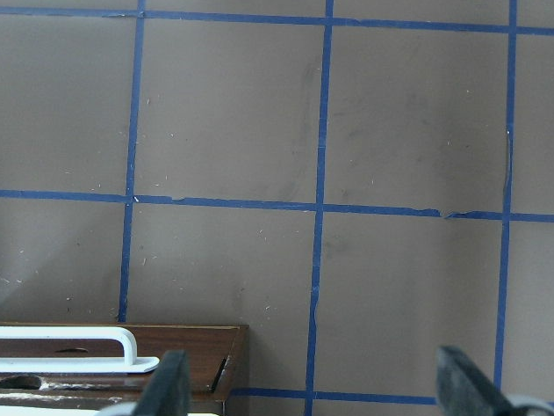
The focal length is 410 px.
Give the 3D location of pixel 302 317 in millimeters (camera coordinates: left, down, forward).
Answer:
(-32, 139, 518)

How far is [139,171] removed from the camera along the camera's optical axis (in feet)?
1.720

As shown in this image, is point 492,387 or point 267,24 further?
point 267,24

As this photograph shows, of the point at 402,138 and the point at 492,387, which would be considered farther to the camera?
the point at 402,138

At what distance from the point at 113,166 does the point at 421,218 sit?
0.400 meters

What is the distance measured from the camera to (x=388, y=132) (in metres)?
0.519

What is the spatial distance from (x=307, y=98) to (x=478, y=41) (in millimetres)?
230

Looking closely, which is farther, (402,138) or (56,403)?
(402,138)

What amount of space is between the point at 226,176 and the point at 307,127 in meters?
0.120

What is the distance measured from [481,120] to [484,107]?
0.017 metres

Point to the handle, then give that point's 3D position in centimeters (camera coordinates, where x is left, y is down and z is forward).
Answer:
(67, 332), at (21.2, 12.6, 41.2)

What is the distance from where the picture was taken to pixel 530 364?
1.681 ft

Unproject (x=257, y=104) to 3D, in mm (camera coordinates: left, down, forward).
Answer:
(25, -133, 522)

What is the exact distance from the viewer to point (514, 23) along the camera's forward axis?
1.699 ft

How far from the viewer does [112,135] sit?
52.5 cm

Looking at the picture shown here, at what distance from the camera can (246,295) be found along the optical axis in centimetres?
52.0

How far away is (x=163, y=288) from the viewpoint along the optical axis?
0.522m

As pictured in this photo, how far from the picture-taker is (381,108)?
52.0 cm
